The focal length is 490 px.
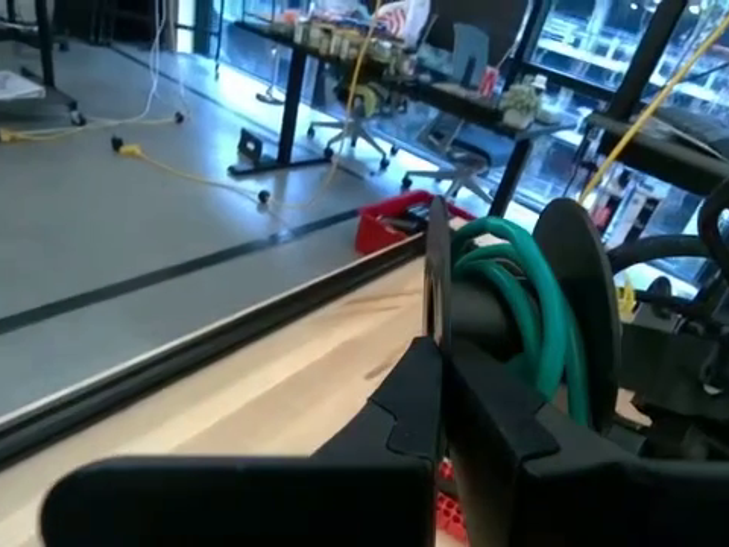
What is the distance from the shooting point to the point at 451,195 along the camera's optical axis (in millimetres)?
3326

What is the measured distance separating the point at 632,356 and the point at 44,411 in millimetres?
367

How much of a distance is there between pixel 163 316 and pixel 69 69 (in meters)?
3.102

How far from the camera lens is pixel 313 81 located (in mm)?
3825

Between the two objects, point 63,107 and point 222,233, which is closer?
point 222,233

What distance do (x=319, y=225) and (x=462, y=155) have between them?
3.922ft

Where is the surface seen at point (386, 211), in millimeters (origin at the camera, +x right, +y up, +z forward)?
(119, 324, 2602)

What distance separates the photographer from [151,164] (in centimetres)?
277.9

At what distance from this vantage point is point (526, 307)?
11.8 cm

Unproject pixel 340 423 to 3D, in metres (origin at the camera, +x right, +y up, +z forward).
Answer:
(-0.019, -0.126, 0.414)

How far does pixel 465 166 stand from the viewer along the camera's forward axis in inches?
126.98

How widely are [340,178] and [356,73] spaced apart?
111.8 centimetres

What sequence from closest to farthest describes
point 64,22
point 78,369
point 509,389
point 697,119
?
point 509,389 → point 697,119 → point 78,369 → point 64,22

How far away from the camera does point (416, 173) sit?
11.301ft

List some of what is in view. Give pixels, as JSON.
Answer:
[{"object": "green cord", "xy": [511, 295]}]

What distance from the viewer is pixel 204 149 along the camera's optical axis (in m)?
3.158

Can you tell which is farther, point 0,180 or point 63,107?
point 63,107

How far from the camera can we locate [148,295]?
1.828m
